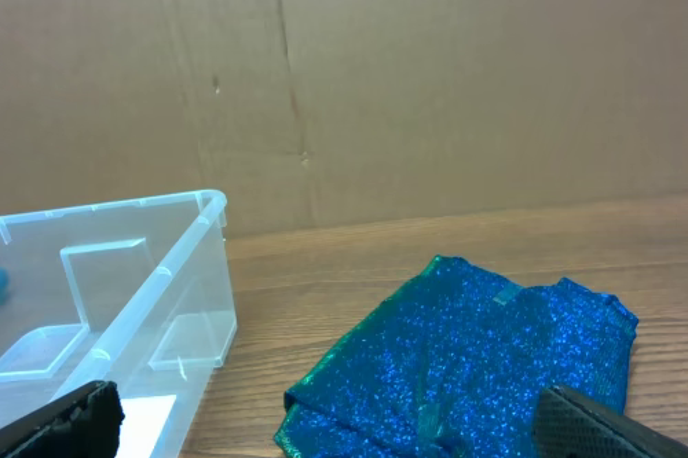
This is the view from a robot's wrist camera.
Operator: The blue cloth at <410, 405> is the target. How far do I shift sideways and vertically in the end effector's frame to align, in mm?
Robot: Move 53 millimetres to the right and 142 millimetres down.
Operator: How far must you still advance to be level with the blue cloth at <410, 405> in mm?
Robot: 145 millimetres from the fingertips.
